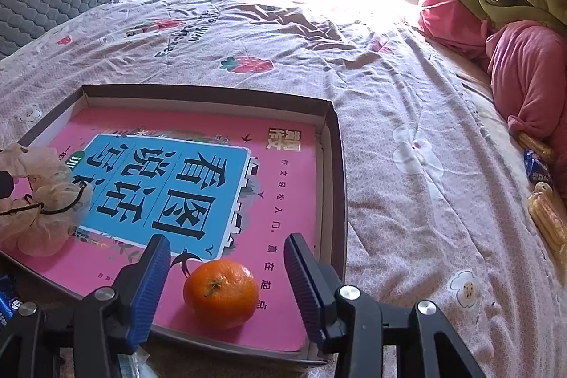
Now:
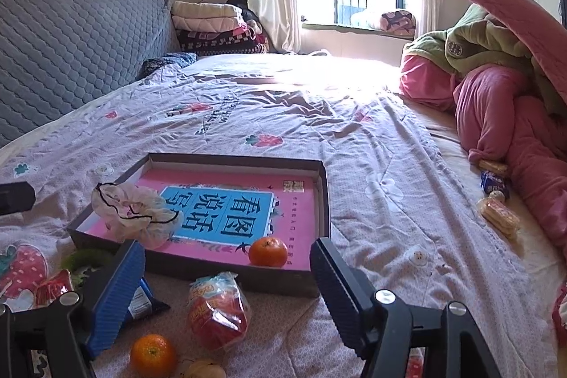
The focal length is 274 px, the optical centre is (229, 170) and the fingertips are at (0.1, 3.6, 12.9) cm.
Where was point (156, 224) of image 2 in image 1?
[49, 215]
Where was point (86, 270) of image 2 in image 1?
out of view
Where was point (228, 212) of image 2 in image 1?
[171, 184]
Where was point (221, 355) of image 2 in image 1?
out of view
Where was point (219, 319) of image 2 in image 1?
out of view
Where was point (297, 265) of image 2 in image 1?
[275, 308]
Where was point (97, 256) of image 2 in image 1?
out of view
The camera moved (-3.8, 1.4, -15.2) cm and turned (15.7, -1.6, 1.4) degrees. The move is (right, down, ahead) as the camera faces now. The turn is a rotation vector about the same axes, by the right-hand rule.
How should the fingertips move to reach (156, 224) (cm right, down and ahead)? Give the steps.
In image 1: (49, 215)
Lens distortion: too large to triangulate
Depth by eye ~ 30.1 cm
Right of the camera ~ -8.3 cm
Down from the camera ~ 6.2 cm
From the fingertips = (right, down, depth) - fingertips = (-8.3, 6.2, 30.1) - (0.1, 3.6, 12.9) = (-8.4, 2.6, 17.2) cm
Between the fingers? no
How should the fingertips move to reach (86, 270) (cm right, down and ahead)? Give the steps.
In image 1: out of view, so can't triangulate
Depth by eye ~ 26.6 cm
Right of the camera ~ -16.2 cm
Down from the camera ~ 11.5 cm
From the fingertips = (right, down, depth) - fingertips = (-16.2, 11.5, 26.6) - (0.1, 3.6, 12.9) = (-16.3, 7.9, 13.7) cm
Between the fingers? no
